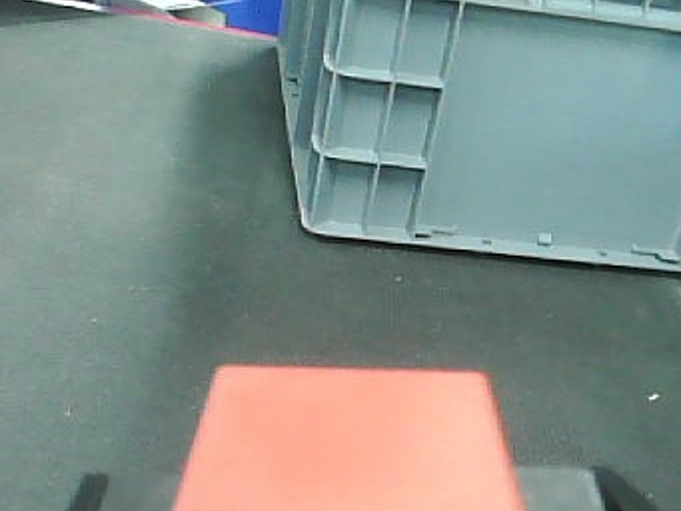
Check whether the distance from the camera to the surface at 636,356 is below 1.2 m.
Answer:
Yes.
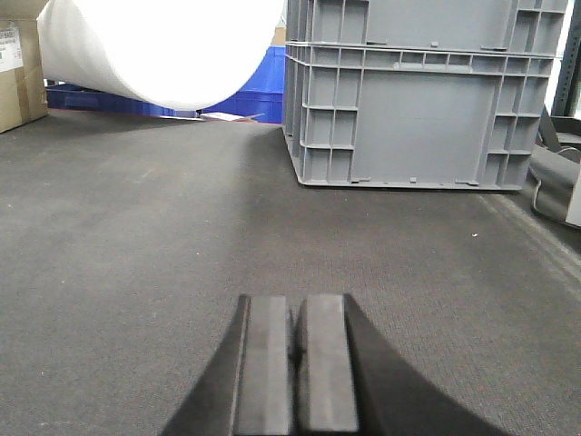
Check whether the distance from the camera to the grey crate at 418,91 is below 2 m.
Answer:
Yes.
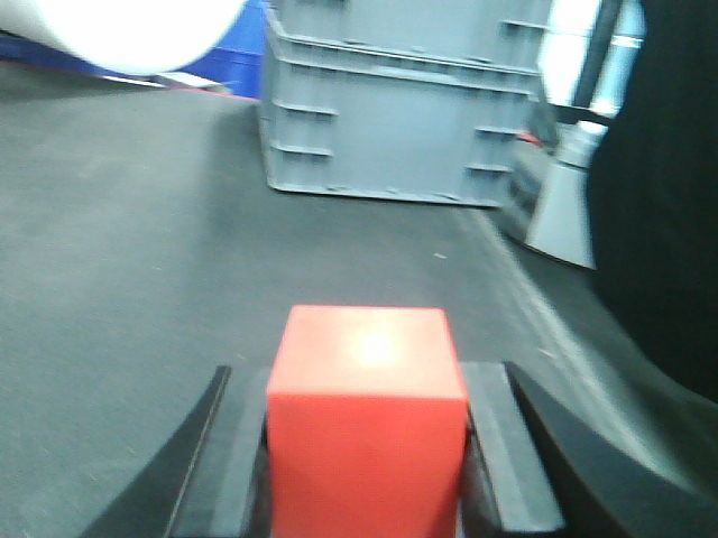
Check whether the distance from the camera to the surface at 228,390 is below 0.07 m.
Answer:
No.
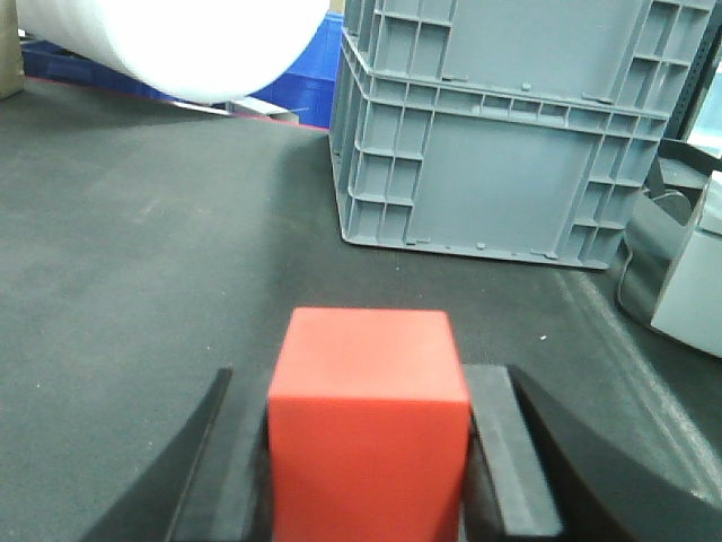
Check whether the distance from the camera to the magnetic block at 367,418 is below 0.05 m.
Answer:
No.
